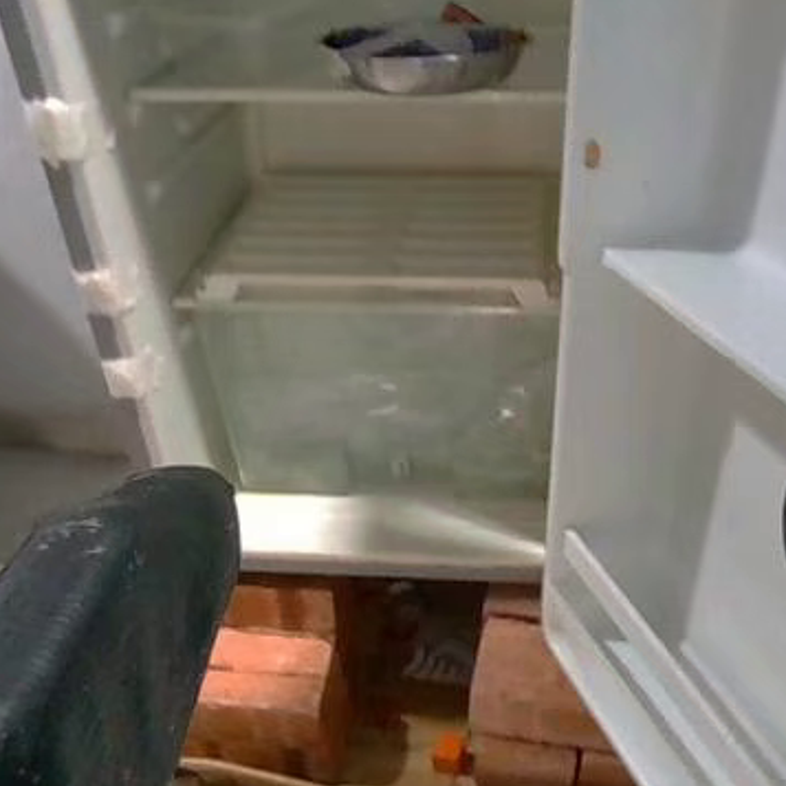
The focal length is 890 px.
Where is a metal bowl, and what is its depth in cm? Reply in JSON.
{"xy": [421, 49], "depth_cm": 66.4}
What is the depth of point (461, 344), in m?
0.836
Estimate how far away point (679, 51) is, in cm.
47.5
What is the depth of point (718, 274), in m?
0.498
